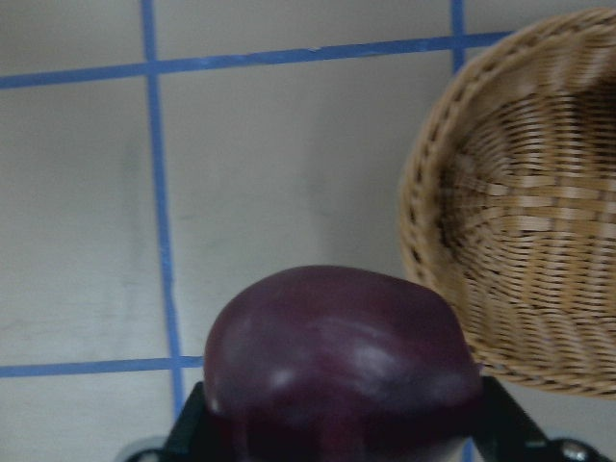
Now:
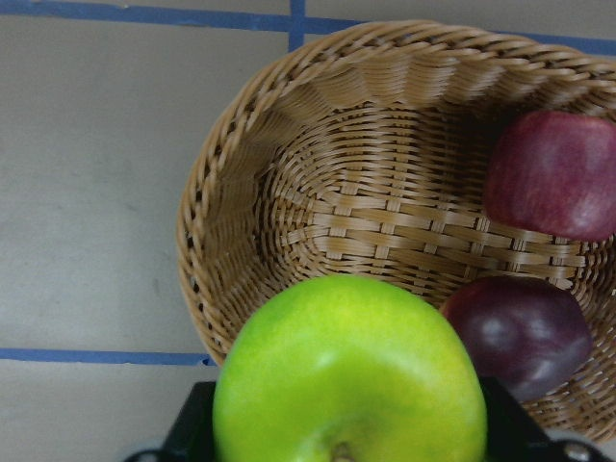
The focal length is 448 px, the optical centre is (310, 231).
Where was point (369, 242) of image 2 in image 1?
[545, 216]
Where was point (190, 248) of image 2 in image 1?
[414, 224]
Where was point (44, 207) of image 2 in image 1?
[252, 222]
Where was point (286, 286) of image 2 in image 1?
[470, 269]
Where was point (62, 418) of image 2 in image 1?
hidden
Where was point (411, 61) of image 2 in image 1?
[582, 43]
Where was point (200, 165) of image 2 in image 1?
[419, 150]
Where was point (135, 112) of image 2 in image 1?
[325, 131]
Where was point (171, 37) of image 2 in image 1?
[352, 66]
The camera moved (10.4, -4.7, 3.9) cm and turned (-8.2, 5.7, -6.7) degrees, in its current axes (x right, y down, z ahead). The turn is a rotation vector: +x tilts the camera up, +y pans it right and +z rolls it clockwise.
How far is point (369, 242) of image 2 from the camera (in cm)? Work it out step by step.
Same point in image 1: (545, 216)
Lens distortion: small
Without the rotation = (545, 216) rotated by (8.2, -5.7, 6.7) degrees = (497, 178)
Disparity in x = 497 - 369 = 128 px
Pixels from centre = 497 - 310 = 187 px
Depth = (focal length × move right - pixels from centre × move ahead) / disparity = (448 × 10.4 - 187 × 3.9) / 128 = (4659.2 - 729.3) / 128 = 3929.9 / 128 = 30.7 cm
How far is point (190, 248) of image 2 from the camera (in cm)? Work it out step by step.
Same point in image 1: (414, 224)
Lens distortion: small
Without the rotation = (414, 224) rotated by (8.2, -5.7, 6.7) degrees = (373, 170)
Disparity in x = 373 - 190 = 183 px
Pixels from centre = 373 - 310 = 63 px
Depth = (focal length × move right - pixels from centre × move ahead) / disparity = (448 × 10.4 - 63 × 3.9) / 183 = (4659.2 - 245.7) / 183 = 4413.5 / 183 = 24.1 cm
